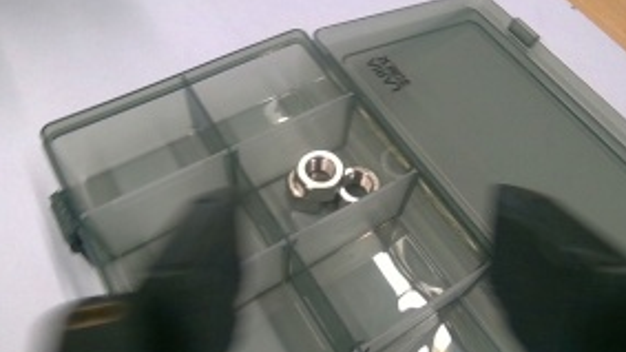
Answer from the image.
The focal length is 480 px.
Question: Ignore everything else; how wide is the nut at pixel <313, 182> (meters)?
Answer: 0.022m, roughly.

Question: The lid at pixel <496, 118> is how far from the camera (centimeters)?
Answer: It's roughly 27.1cm from the lens.

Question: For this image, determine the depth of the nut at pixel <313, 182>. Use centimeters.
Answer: It's about 21.7cm away.

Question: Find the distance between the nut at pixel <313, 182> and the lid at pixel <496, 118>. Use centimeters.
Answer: Just about 12.2cm.

